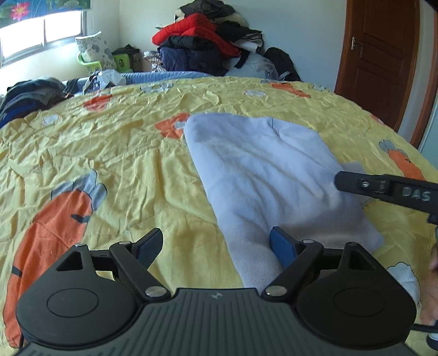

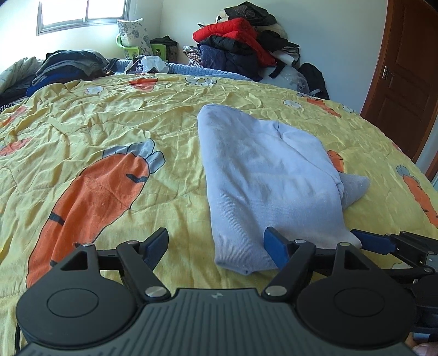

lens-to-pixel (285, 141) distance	281 mm
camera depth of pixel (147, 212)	186 mm
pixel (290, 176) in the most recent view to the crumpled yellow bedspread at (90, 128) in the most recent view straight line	312 mm
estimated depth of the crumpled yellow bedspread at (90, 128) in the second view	288 mm
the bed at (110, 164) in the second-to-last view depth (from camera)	250 mm
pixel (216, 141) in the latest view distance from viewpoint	235 mm
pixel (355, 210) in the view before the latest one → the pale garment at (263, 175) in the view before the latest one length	103 mm
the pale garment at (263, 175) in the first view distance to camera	206 mm
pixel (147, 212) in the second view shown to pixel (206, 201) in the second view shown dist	60 mm
